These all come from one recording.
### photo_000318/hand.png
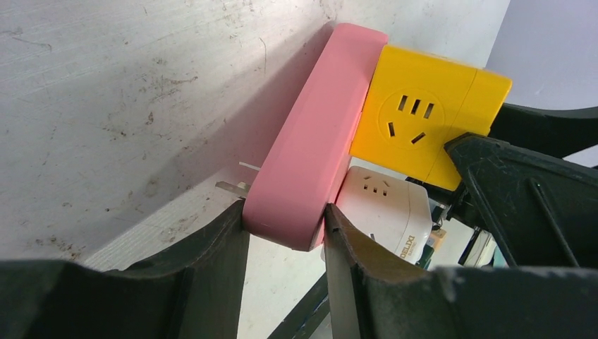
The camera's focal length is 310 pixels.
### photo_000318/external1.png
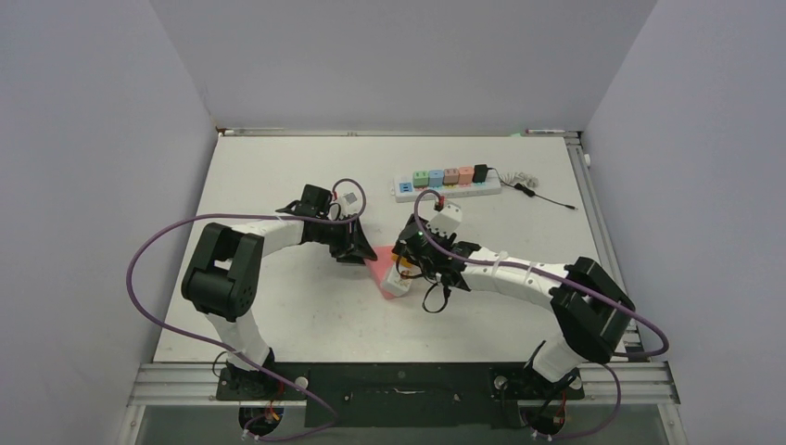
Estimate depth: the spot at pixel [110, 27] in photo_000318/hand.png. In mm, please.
99 mm
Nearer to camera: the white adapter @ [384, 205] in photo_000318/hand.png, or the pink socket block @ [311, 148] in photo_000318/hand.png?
the pink socket block
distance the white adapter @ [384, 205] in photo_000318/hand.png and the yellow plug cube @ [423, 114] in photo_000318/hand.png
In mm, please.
61 mm
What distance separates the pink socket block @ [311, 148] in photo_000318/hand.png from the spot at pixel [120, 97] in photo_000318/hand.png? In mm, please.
76 mm
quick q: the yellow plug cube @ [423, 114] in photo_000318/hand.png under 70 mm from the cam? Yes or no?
no
